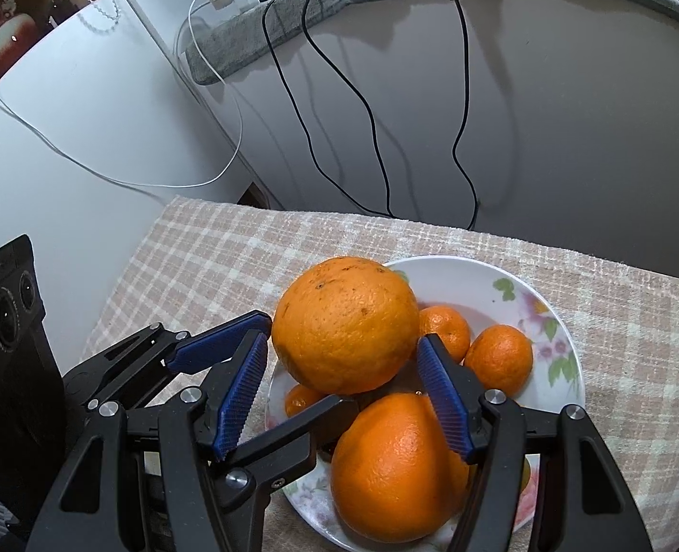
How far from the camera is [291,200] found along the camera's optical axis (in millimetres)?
629

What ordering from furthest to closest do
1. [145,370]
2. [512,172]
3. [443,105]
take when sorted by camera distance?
[512,172] > [443,105] > [145,370]

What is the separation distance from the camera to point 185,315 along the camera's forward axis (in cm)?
28.0

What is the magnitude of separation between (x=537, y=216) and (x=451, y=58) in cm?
26.0

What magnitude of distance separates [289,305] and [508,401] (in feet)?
0.33

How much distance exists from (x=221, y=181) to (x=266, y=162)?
3.82 inches

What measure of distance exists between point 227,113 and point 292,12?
0.853ft

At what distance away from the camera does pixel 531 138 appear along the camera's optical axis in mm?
267

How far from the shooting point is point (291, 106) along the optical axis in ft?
1.27

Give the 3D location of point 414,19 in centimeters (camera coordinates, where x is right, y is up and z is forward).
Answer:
(7.6, 25.6, 20.7)

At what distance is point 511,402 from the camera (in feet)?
0.23

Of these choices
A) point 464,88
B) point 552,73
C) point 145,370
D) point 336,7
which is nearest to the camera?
point 145,370

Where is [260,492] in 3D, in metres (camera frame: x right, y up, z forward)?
(-0.022, -0.061, 0.065)

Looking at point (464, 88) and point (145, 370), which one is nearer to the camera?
point (145, 370)

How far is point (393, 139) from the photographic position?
374 mm

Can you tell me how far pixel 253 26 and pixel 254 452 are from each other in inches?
16.69

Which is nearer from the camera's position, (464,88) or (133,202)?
(464,88)

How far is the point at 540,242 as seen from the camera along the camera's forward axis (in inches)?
15.66

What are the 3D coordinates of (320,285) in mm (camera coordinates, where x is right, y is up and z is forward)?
(-8, -4, 133)

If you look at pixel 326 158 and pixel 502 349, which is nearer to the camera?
pixel 502 349

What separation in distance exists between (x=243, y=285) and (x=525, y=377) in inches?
9.43

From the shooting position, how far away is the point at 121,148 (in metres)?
0.34

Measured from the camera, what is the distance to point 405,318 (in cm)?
12.5
